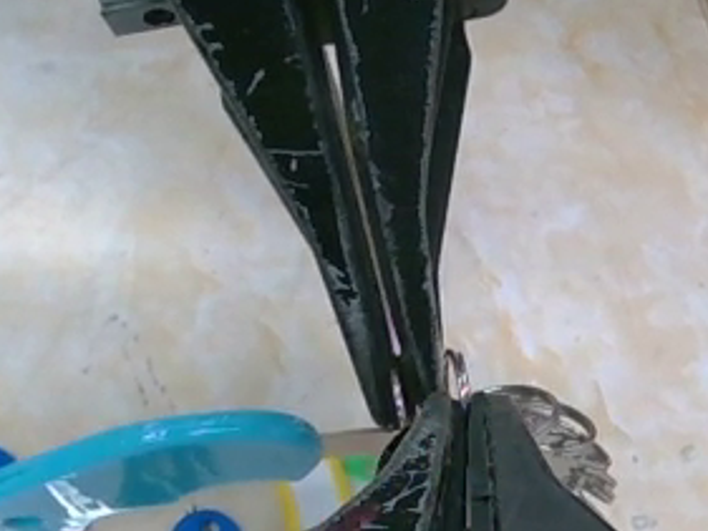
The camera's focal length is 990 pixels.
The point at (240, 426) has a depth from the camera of 17 cm.
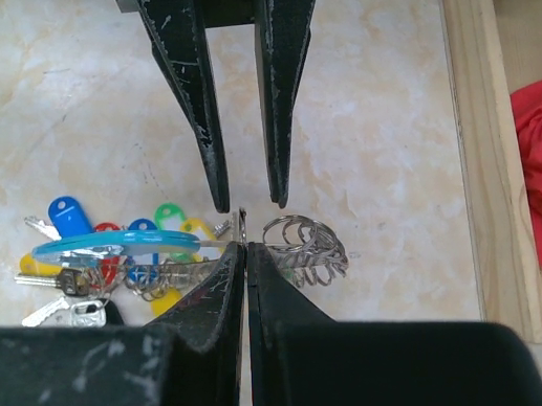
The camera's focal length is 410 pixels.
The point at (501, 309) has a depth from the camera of 34 cm.
